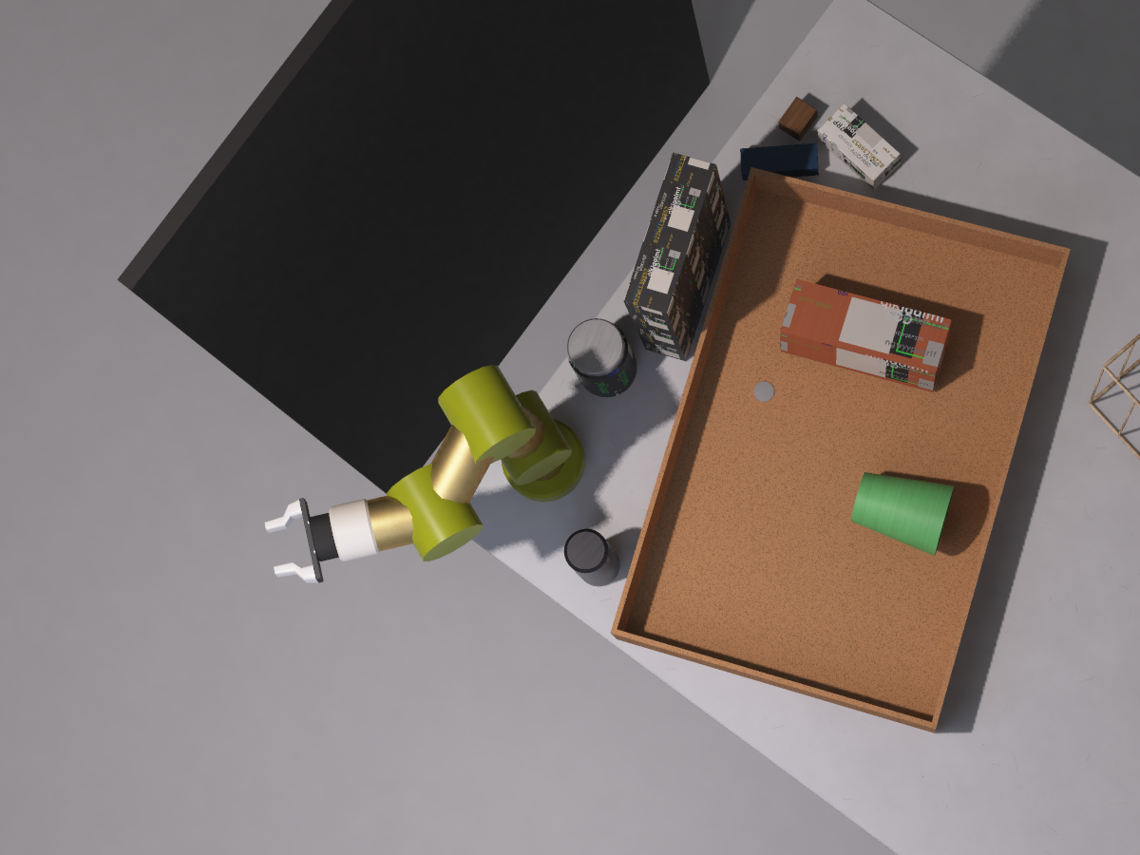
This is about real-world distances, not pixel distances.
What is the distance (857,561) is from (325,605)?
4.171 feet

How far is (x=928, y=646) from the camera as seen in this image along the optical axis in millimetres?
2926

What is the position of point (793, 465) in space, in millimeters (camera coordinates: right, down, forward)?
(275, 47, 2989)

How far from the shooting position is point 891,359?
9.573ft

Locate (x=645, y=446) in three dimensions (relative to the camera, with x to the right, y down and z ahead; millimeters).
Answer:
(94, 24, 3021)

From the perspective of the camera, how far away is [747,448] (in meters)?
3.001

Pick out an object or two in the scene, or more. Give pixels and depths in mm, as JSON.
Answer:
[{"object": "box", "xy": [678, 256], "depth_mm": 2798}]

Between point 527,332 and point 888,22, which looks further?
point 527,332

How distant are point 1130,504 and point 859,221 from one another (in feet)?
1.586

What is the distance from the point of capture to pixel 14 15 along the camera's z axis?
4.248 metres

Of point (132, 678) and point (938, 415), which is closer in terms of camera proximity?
point (938, 415)

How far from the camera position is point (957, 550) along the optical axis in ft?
9.657

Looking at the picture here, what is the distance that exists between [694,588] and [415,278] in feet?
2.238

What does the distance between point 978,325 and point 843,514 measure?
289 millimetres

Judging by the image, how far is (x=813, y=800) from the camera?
3812mm

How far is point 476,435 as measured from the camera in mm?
2658

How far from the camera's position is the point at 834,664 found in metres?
2.937
